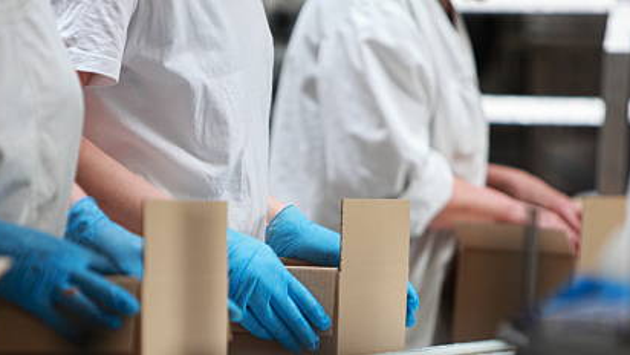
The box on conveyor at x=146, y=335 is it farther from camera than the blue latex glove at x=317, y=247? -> no
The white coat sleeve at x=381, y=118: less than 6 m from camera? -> yes
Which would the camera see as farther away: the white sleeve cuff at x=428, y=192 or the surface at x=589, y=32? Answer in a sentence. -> Given the white sleeve cuff at x=428, y=192 and the surface at x=589, y=32, the farther one from the lens is the surface at x=589, y=32.
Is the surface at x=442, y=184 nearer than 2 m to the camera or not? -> no
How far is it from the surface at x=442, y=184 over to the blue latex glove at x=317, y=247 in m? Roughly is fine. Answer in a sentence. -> The distance of the surface at x=442, y=184 from the blue latex glove at x=317, y=247 is about 0.9 m.
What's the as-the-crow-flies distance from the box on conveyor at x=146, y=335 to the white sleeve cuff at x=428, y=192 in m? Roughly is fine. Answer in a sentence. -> The estimated distance from the white sleeve cuff at x=428, y=192 to the box on conveyor at x=146, y=335 is 1.6 m.
